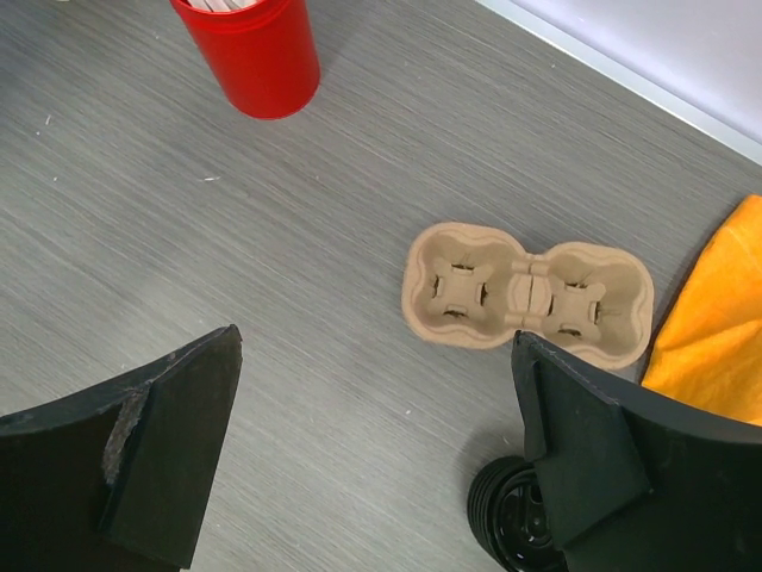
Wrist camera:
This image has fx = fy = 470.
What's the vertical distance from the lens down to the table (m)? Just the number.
0.458
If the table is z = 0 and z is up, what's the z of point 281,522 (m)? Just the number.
0.000
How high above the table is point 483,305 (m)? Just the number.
0.023
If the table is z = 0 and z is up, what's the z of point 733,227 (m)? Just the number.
0.021
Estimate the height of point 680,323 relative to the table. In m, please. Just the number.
0.024
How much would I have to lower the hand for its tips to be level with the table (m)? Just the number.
0.308
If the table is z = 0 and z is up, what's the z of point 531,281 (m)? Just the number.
0.064
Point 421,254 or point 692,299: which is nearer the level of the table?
point 692,299
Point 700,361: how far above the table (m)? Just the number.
0.047
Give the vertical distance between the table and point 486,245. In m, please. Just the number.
0.060
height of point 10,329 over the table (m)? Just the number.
0.000
